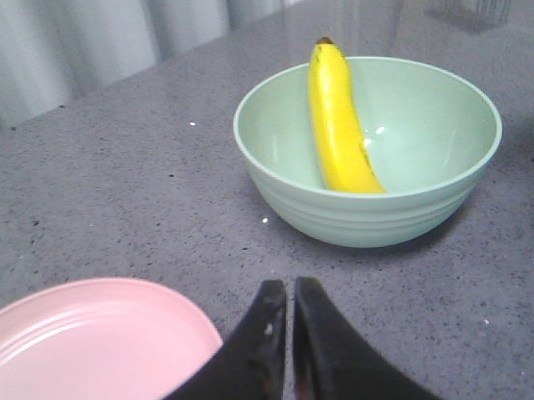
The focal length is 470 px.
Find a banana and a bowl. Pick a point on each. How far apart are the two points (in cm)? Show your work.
Banana: at (340, 137), depth ~ 38.3 cm
Bowl: at (432, 126), depth ~ 41.0 cm
Offset in the image plane ~ 8.3 cm
Depth offset = 41.0 - 38.3 = 2.7 cm
Straight-line distance = sqrt(offset in the image plane**2 + depth offset**2) = sqrt(8.3**2 + 2.7**2) = 8.7 cm
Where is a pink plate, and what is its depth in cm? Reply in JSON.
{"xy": [84, 354], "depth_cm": 31.2}
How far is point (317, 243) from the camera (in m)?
0.38
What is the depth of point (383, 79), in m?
0.43
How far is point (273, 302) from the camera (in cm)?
9.7
